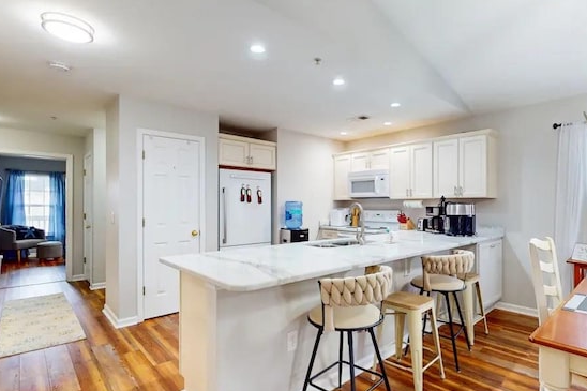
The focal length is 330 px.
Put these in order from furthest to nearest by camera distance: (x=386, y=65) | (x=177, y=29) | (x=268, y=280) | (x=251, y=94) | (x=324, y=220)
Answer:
(x=324, y=220)
(x=251, y=94)
(x=386, y=65)
(x=177, y=29)
(x=268, y=280)

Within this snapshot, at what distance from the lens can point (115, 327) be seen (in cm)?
346

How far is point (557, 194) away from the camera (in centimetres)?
349

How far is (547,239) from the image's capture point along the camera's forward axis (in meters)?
2.13

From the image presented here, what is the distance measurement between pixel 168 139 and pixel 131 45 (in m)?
1.50

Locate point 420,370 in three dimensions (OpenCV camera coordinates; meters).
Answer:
(0.83, 1.14, 2.09)

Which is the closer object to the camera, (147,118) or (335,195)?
(147,118)

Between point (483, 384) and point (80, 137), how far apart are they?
21.4ft

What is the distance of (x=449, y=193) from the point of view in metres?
4.14

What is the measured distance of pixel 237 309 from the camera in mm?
1805

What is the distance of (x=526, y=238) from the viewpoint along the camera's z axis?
3803 millimetres

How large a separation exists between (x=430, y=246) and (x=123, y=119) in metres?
3.33

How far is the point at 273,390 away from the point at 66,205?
17.7 ft

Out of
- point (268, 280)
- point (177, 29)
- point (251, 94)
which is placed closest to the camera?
point (268, 280)

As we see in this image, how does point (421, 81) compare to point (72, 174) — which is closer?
point (421, 81)

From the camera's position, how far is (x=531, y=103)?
148 inches

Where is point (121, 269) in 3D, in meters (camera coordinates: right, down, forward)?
(-1.81, 0.78, 3.51)

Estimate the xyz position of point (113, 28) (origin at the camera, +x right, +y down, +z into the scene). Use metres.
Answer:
(-1.19, -1.10, 2.23)

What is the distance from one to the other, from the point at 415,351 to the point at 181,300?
1.59m

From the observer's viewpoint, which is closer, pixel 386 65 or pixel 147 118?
pixel 386 65

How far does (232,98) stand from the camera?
11.9 ft

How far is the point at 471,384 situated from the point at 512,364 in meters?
0.55

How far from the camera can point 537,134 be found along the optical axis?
3.74m
